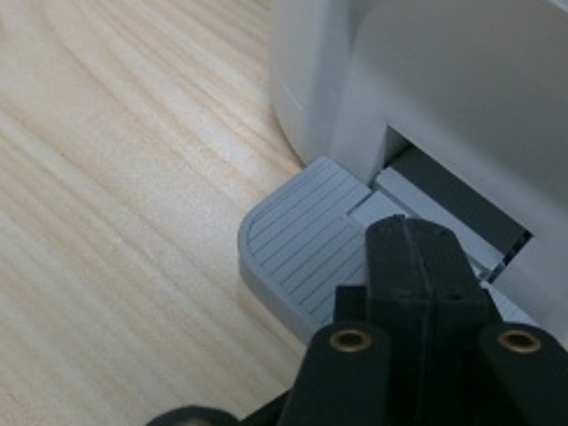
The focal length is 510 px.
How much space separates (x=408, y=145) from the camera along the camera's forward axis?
119 mm

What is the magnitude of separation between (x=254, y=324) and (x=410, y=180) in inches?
1.88

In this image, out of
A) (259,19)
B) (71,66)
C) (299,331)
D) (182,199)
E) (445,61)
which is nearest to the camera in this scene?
(445,61)

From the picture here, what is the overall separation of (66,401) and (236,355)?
3.3 cm

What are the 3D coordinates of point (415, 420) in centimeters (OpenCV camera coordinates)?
(2.0, 3.2, 7.4)

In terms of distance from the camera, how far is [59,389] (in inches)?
4.06

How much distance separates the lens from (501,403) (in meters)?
0.057

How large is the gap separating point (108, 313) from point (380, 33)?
81mm

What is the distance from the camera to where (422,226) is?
0.302ft

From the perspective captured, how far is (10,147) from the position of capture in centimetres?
13.9

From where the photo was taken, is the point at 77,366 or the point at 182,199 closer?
the point at 77,366

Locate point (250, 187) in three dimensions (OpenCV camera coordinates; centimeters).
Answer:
(-0.8, -0.7, 13.8)

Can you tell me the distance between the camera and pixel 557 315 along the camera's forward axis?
0.101 m

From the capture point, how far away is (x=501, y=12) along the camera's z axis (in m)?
0.073

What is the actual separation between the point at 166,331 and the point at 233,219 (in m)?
0.033

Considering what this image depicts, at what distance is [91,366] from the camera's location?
0.106 meters

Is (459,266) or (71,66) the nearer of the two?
(459,266)

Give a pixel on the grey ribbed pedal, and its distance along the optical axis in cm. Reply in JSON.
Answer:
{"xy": [303, 247], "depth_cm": 11.3}
